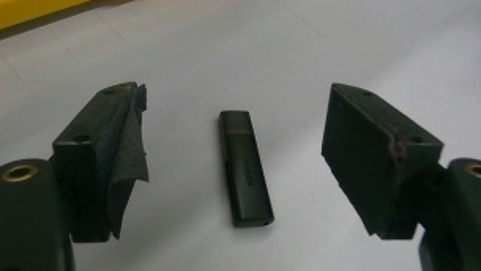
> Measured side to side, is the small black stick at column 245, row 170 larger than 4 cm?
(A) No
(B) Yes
A
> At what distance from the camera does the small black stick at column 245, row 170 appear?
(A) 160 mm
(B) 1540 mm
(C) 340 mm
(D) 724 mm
A
